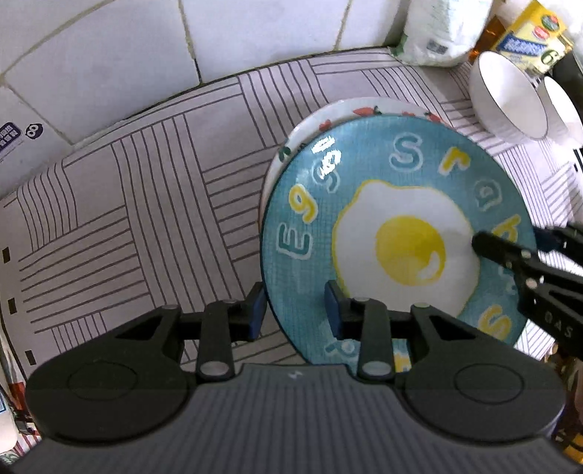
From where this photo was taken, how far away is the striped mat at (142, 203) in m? 0.204 m.
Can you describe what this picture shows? A black gripper reaches over a blue plate with a white and yellow egg design and yellow numbers around its rim, which sits over a paler plate on a striped mat, with white cups and packets at the upper right and pale tiles along the top left.
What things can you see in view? I can see a blue plate with a fried-egg design on top of another plate, a striped mat, white cups, some packets at the top right, and my black gripper.
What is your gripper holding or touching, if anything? My gripper's black fingers are at the near edge of the blue plate and seem to be touching or gripping it.
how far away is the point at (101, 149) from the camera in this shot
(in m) 0.206 m.
